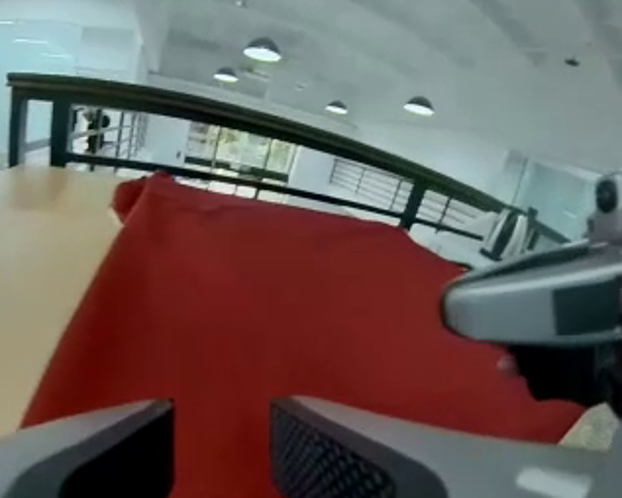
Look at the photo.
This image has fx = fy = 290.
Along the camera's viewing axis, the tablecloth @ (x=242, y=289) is 36.2cm out.
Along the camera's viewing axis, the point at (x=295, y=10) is 444.8cm out.
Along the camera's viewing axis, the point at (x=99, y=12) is 324.3cm out.
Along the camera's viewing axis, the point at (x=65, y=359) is 15.8cm out.
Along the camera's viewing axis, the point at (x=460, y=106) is 576.8cm out.
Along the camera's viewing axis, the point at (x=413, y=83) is 640.3cm out.
